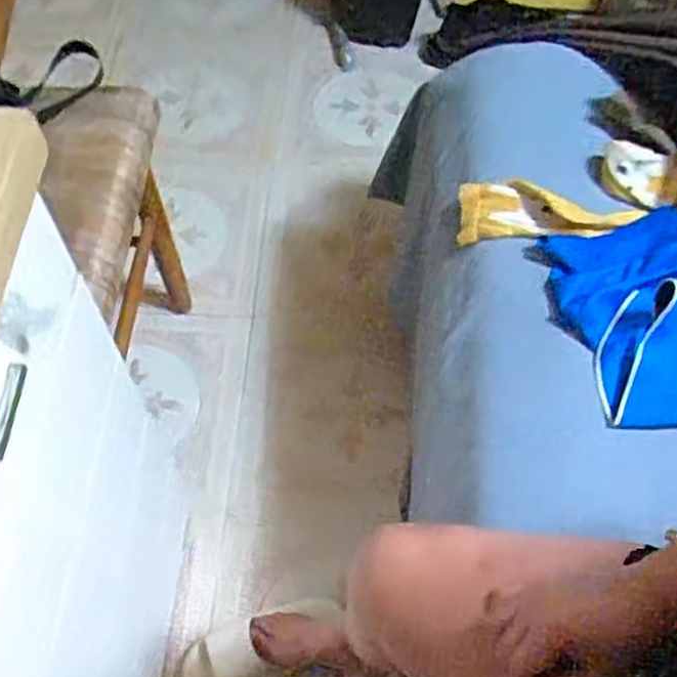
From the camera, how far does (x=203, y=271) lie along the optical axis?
1646mm

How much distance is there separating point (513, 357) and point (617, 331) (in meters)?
0.110

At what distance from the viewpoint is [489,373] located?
799mm

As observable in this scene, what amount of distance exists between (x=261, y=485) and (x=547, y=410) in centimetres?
63.9

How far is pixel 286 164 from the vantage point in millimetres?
1575

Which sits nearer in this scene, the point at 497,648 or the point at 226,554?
the point at 497,648

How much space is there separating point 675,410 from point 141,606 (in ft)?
2.604

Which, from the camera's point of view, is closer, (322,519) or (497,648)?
(497,648)

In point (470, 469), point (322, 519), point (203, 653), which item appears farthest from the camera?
point (322, 519)

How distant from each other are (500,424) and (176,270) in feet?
2.952

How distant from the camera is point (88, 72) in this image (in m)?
1.198

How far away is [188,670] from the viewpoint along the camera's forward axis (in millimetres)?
1055

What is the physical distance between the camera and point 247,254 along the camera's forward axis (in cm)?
165.8

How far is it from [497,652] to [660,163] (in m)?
0.616

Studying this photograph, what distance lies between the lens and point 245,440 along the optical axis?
4.510ft

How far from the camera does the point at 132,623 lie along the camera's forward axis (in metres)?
1.086

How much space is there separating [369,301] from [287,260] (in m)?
0.220

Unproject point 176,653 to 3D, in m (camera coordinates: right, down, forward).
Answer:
(-0.243, 0.475, 1.098)

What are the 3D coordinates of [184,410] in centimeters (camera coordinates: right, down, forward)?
(-27.3, 13.8, 139.9)

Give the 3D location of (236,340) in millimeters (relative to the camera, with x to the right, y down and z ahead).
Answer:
(-189, 15, 1486)

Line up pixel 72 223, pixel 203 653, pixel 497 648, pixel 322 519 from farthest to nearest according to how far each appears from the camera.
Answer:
pixel 322 519
pixel 203 653
pixel 72 223
pixel 497 648

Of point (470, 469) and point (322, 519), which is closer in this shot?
point (470, 469)

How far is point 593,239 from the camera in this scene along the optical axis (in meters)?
0.866
